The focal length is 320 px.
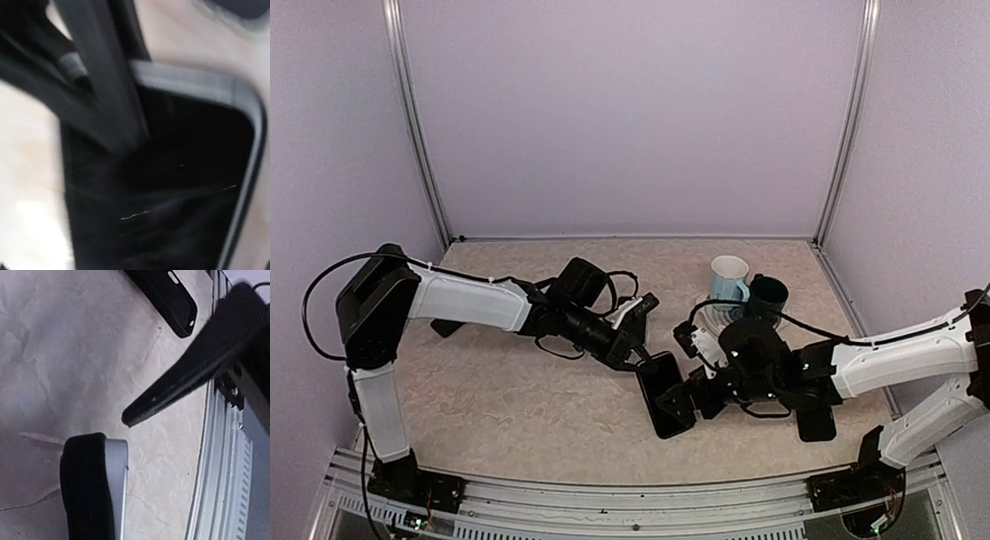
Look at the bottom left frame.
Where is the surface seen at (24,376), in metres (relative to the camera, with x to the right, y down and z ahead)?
(-0.070, -0.019, 0.197)

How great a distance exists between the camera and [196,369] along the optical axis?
138mm

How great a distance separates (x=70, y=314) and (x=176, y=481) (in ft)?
0.574

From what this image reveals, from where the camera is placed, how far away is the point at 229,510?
354 millimetres

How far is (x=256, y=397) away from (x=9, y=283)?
179 millimetres

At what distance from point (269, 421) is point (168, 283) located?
10.47 inches

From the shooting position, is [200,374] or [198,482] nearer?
[200,374]

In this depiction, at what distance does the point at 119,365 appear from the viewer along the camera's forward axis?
271 mm

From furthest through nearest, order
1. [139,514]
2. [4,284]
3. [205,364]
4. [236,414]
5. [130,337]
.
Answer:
[236,414]
[130,337]
[139,514]
[4,284]
[205,364]

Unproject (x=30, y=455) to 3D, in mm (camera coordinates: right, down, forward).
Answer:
(-63, 31, 186)

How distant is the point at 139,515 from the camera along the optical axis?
0.243 meters

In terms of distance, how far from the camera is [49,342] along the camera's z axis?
0.220 m

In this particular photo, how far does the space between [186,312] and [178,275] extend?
7.4 cm

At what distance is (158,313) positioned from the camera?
0.348 metres

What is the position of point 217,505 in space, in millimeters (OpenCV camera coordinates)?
(94, 111, 337)

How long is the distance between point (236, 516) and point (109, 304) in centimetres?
28.4

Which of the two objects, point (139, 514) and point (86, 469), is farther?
point (139, 514)

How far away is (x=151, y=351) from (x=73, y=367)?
10.7 centimetres

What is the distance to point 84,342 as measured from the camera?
0.811ft

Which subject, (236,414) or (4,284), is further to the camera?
(236,414)

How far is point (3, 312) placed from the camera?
196 mm

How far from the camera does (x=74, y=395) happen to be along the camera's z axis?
0.225m

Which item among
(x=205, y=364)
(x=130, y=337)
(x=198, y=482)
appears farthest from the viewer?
(x=198, y=482)
